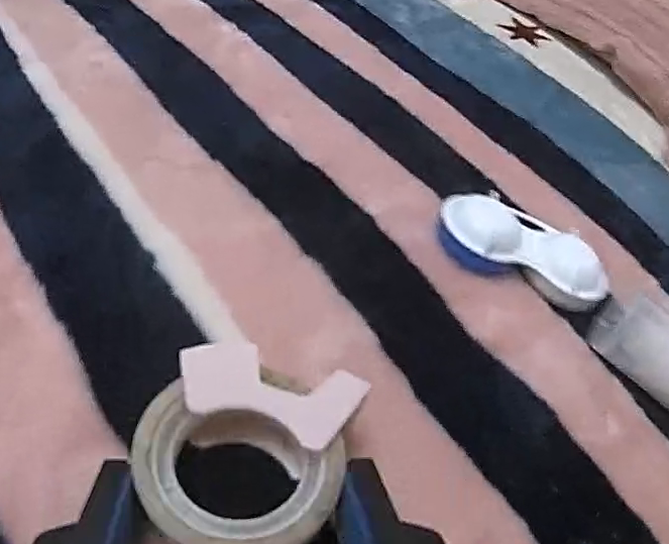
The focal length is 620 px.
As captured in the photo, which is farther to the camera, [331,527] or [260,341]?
[260,341]

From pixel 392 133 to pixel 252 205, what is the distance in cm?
8.0

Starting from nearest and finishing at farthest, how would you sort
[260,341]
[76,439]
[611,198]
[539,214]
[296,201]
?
[76,439], [260,341], [296,201], [539,214], [611,198]

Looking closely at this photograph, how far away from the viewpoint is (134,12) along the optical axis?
28.1 centimetres

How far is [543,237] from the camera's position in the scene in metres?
0.20

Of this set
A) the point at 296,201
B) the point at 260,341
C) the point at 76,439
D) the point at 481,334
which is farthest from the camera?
the point at 296,201

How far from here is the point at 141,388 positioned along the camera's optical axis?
0.14 m

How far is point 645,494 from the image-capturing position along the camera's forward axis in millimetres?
151

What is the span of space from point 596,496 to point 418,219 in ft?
0.35

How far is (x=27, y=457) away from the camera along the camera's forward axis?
0.379ft

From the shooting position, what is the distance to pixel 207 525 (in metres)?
0.11

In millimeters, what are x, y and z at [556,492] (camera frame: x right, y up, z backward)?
(58, -54, -145)

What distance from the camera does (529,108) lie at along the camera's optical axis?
29.5 cm

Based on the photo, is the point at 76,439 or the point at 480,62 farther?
the point at 480,62

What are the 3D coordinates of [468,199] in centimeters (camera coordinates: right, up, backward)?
(4.5, 2.4, -20.3)

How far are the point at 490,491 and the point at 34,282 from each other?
12.8 cm

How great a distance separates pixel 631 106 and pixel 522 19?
0.10m

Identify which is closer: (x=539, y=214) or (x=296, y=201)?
(x=296, y=201)

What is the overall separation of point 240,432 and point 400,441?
4.2 cm

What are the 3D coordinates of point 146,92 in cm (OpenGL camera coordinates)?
(-7.1, 7.1, -22.7)

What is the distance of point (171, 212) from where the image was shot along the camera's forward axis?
0.590ft

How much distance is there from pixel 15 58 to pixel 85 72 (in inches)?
1.40

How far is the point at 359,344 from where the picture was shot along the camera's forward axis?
16.2 centimetres
